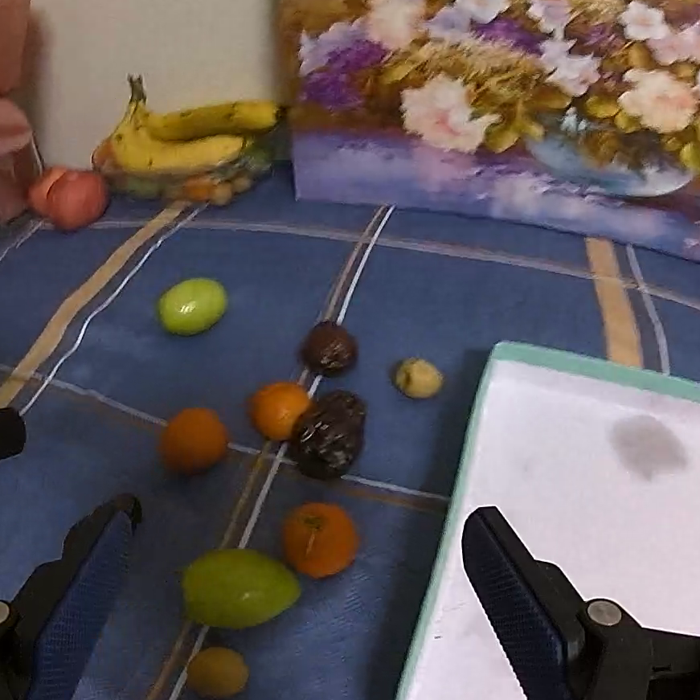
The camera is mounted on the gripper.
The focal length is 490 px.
- Turned a quarter turn counterclockwise, would the flower painting sit above the green mango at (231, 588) in the picture?
[A] no
[B] yes
- B
- Starting from the middle of the photo, should the arm slide right or left to touch the green apple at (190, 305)?
[A] right
[B] left
- B
- If the photo were rotated 90 degrees clockwise, which would be further left: the green apple or the flower painting?
[A] the flower painting
[B] the green apple
- B
- Compared with the flower painting, which side edge of the frame is the green mango closer to, left or right?
[A] left
[B] right
- A
- Suppose I mirror this picture across its horizontal axis. Would the white tray at (695, 505) then appear on the left or right?
[A] left
[B] right
- B
